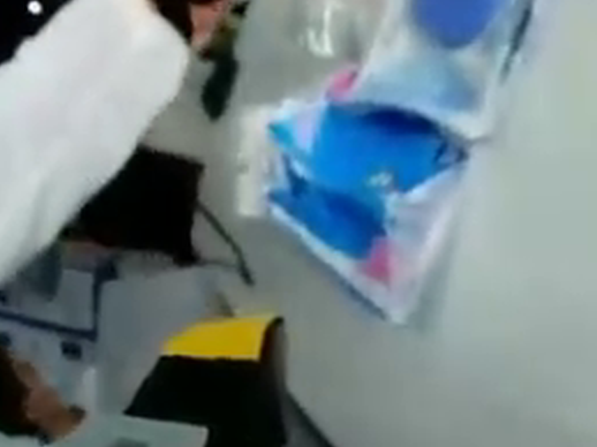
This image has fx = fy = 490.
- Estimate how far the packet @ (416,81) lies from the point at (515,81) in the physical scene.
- 6.0 cm
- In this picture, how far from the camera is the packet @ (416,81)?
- 24.9 cm
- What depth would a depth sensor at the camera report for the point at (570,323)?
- 16.6 cm
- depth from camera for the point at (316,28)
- 33.2 cm
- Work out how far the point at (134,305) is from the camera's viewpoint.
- 63.3 cm
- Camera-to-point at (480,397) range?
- 20.5 cm
